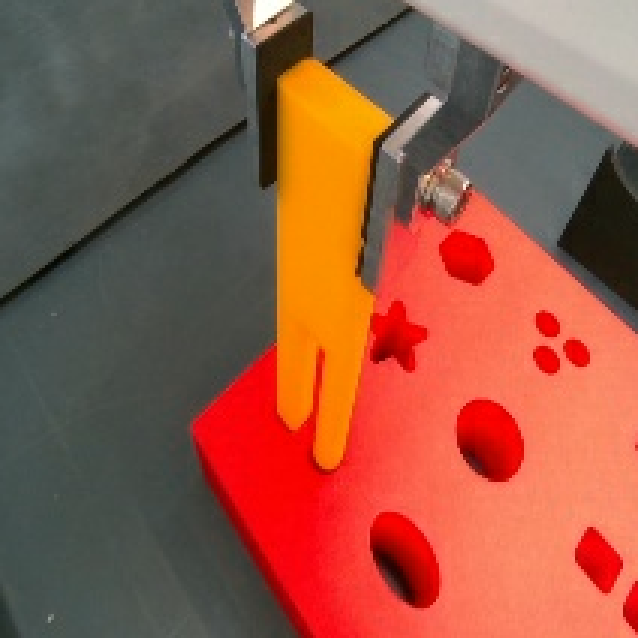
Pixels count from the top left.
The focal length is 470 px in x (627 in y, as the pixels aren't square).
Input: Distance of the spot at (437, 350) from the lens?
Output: 10.8in
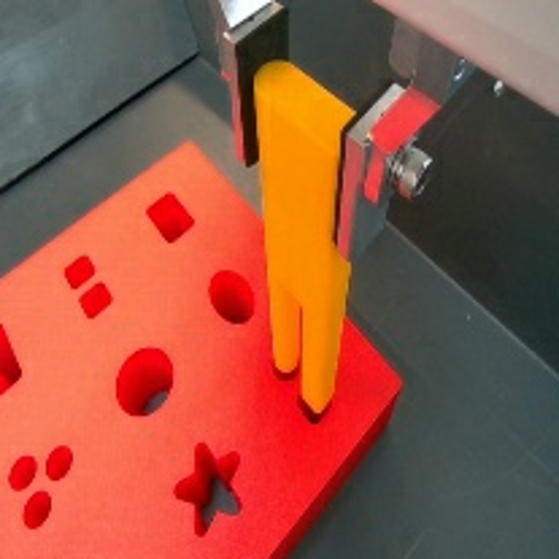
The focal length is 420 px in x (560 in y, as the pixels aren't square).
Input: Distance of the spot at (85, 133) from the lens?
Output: 17.1in
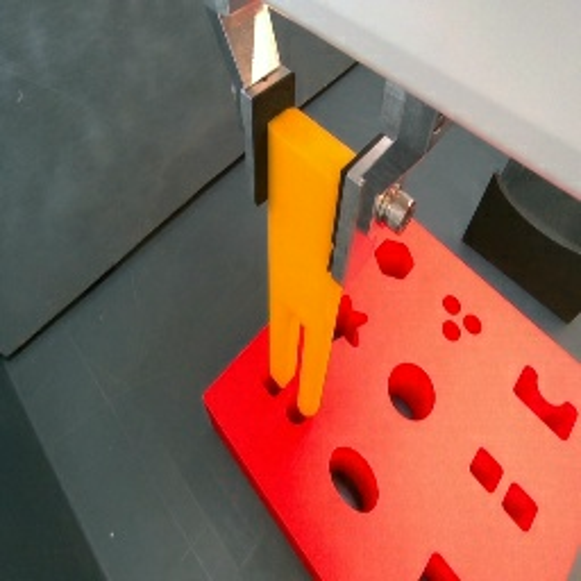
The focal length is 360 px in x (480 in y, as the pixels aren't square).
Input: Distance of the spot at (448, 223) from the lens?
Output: 15.9in
